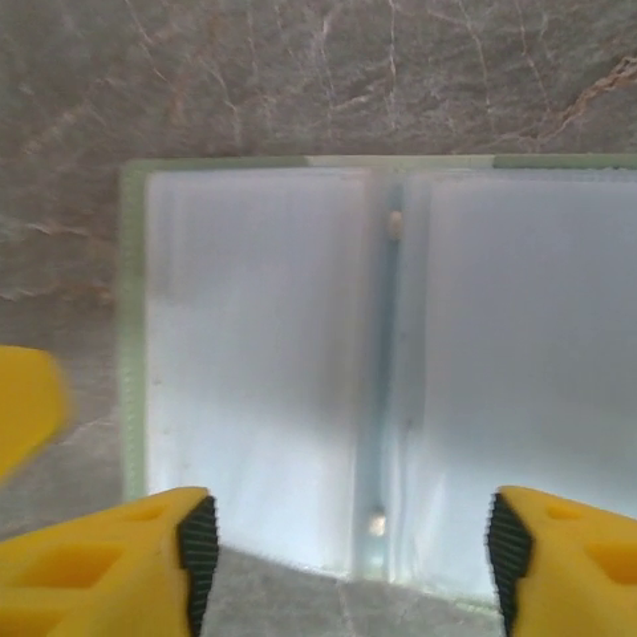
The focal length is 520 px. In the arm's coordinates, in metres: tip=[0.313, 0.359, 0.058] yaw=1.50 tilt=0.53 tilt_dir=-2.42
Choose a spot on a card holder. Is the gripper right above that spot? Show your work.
Card holder: pixel (425, 358)
Spot straight below the gripper: (400, 455)
Offset right in the image ≈ 0.005 m
Offset up in the image ≈ 0.022 m
Image right, in the arm's axes = (cos(yaw), sin(yaw)) = (cos(1.50), sin(1.50)) = (0.071, 0.997)
Image up, in the arm's axes = (-sin(yaw), cos(yaw)) = (-0.997, 0.071)
Move = offset right × image right + offset up × image up = 0.005 × (0.071, 0.997) + 0.022 × (-0.997, 0.071) = (-0.022, 0.007) m
New position = tip + move = (0.313, 0.359) + (-0.022, 0.007) = (0.291, 0.366) m
Distance to move = √((-0.022)² + 0.007²) = 0.023 m
Lined up (within 0.02 m)? 0.023 ≥ 0.02, so no
